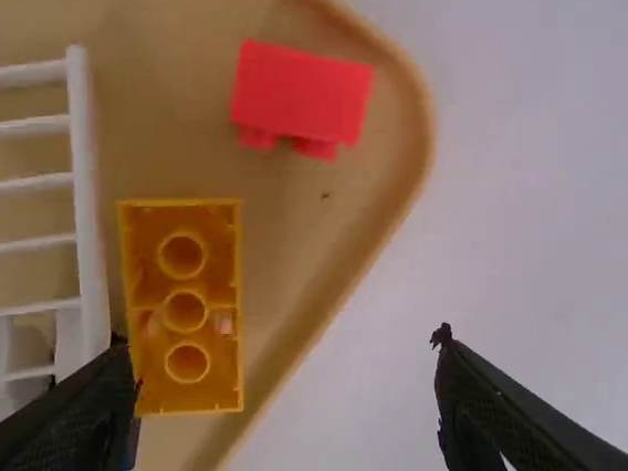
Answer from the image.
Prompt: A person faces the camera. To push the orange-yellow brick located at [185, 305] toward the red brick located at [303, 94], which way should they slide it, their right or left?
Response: Left.

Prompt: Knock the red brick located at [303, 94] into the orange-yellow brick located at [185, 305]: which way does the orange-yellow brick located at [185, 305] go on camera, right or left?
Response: Left.

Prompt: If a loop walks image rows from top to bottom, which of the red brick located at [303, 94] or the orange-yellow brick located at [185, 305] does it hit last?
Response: The orange-yellow brick.

